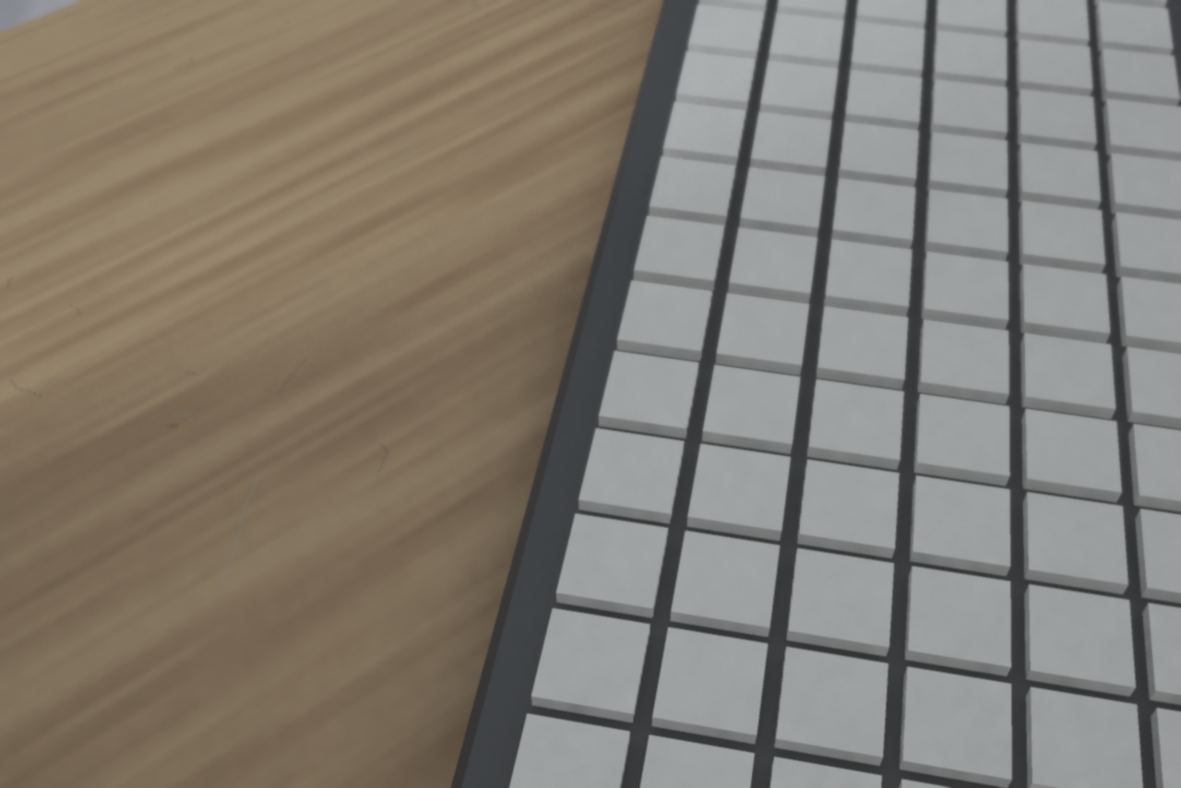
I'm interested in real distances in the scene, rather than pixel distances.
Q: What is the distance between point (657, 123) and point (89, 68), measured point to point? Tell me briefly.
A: Estimated: 146 millimeters.
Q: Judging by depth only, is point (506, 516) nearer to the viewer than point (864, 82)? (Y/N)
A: Y.
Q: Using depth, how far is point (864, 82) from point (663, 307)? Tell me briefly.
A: Just about 85 millimeters.
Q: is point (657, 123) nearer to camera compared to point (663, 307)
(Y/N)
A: N.
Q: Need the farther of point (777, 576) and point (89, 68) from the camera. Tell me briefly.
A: Point (89, 68) is more distant.
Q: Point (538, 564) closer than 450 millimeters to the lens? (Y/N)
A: Y.
